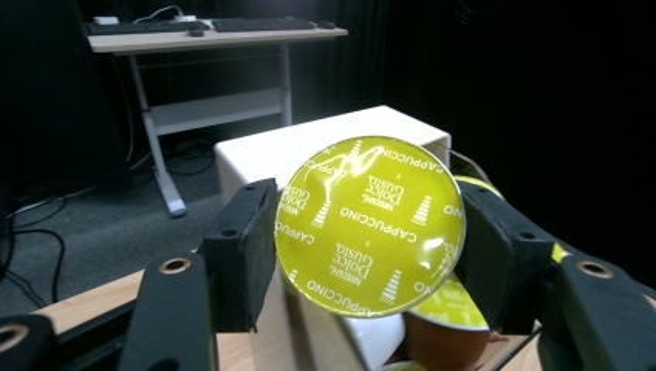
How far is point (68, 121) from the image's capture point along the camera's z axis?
4.355 feet

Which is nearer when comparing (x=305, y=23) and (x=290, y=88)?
(x=305, y=23)

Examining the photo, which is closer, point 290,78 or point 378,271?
point 378,271

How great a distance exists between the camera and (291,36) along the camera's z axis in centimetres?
145.4

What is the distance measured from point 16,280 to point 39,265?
8.0 centimetres

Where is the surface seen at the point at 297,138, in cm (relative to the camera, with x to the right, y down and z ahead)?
(-1.9, -3.0, 20.9)

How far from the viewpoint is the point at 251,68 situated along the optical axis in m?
1.840

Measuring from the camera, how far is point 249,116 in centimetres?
191.9

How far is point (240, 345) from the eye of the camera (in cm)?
35.9

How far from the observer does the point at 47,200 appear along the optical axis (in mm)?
1560

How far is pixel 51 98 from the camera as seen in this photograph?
1.277 meters

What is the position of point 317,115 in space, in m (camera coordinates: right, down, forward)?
(-0.070, -0.484, 2.297)

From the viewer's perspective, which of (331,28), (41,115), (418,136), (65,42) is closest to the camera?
(418,136)

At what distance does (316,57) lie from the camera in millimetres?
2071

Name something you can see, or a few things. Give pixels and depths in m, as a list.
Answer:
- yellow-lidded coffee capsule [369, 224]: 0.090 m

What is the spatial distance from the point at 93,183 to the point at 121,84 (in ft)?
1.593

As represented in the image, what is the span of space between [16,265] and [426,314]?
1650 millimetres

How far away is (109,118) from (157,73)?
17.97 inches
